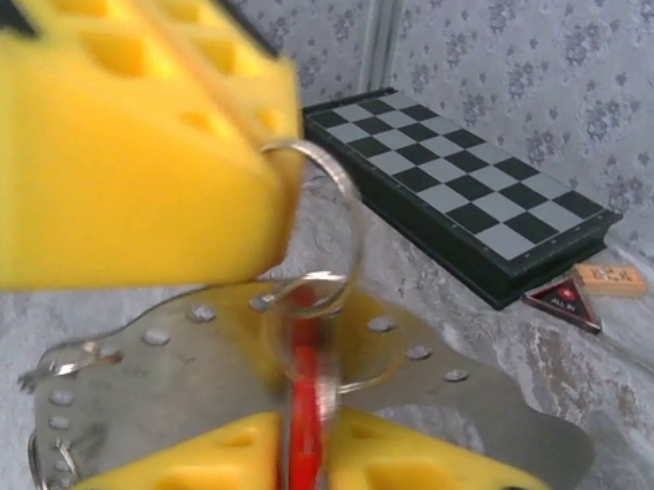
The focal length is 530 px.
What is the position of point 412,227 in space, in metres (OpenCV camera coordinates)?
(0.088, -0.018, 0.545)

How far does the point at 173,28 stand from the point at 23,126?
30 millimetres

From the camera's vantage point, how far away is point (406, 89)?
846 mm

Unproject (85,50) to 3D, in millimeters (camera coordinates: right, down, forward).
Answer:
(-30, -24, 63)

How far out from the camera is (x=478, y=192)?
56.1cm

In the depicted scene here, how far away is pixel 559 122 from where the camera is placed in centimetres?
64.0

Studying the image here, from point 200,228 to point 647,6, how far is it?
2.016 ft

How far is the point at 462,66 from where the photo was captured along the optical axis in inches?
29.05

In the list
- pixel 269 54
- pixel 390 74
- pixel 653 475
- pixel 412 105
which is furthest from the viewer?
pixel 390 74

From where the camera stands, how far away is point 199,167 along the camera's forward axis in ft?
0.204

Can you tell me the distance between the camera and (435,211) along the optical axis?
52.7cm

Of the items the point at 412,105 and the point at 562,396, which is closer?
the point at 562,396

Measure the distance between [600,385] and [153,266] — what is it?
1.473 ft

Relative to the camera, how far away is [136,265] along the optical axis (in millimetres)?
68

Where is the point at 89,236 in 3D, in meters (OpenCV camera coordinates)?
(-0.030, -0.001, 0.065)

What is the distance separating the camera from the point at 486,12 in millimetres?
680

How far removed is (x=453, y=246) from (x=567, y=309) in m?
0.115

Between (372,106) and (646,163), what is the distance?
1.061 feet

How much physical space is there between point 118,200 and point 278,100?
30mm

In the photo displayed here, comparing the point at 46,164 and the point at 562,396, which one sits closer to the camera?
the point at 46,164

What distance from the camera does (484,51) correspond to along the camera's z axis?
0.702 meters

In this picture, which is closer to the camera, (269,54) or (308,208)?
(269,54)

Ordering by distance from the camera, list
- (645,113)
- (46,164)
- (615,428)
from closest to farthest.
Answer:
(46,164), (615,428), (645,113)
